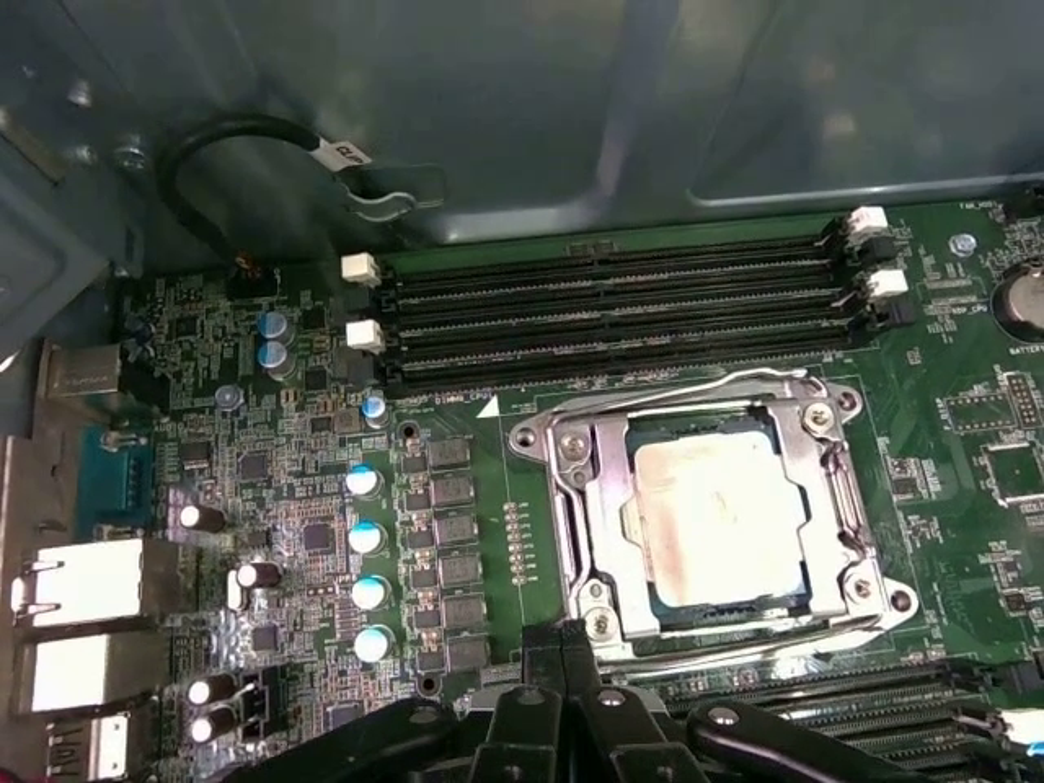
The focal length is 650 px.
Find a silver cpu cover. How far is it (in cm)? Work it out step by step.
Position in the image: (712, 529)
Edges: (560, 548), (860, 499)
Size in the image = √((860 - 560)² + (548 - 499)²) = 304 px
Real size ≈ 8.2 cm
Depth = focal length · real size / size in the image = 650 · 8.2 / 304 = 17.5 cm
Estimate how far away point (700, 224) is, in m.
0.202
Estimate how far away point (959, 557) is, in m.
0.177
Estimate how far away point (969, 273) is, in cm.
20.2
